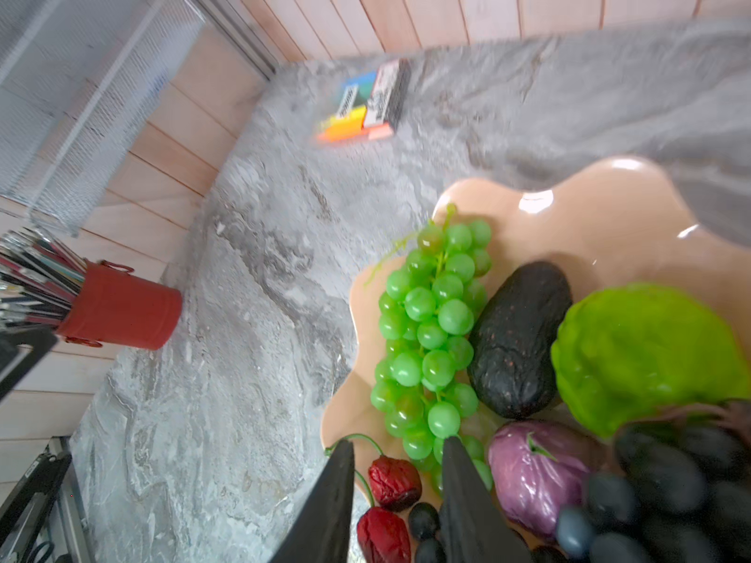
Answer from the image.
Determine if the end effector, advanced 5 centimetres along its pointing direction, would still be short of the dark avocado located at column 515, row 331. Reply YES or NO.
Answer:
YES
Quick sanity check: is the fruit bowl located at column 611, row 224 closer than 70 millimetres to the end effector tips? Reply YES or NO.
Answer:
NO
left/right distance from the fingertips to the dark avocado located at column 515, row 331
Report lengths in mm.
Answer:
65 to the right
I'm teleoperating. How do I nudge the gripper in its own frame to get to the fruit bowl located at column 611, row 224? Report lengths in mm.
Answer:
126 to the right, 30 up, 120 forward
